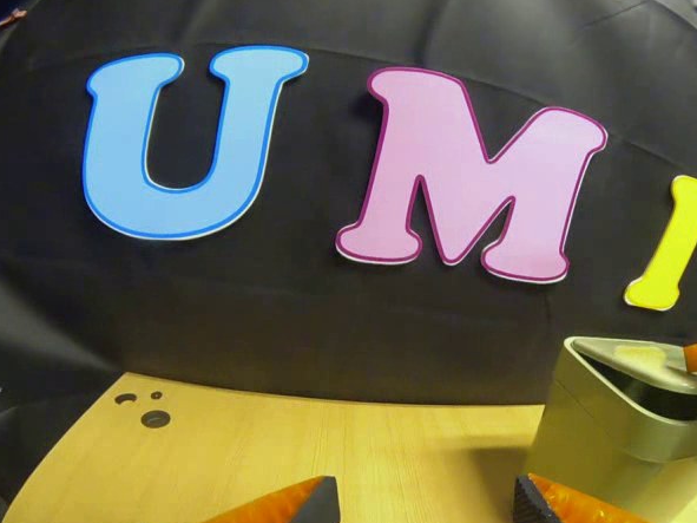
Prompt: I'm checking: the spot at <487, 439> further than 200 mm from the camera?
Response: Yep

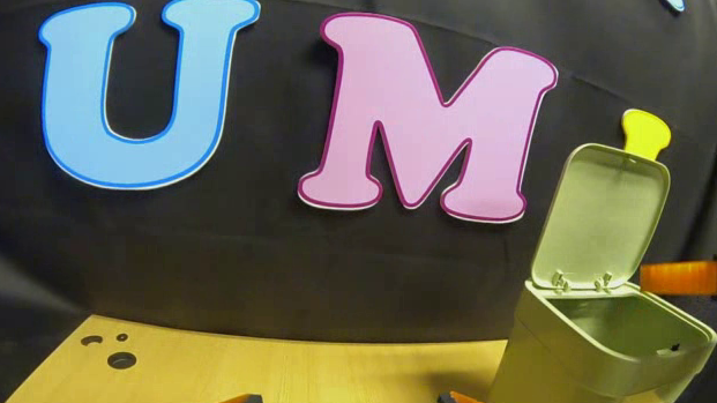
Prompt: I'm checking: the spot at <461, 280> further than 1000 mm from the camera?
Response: Nope

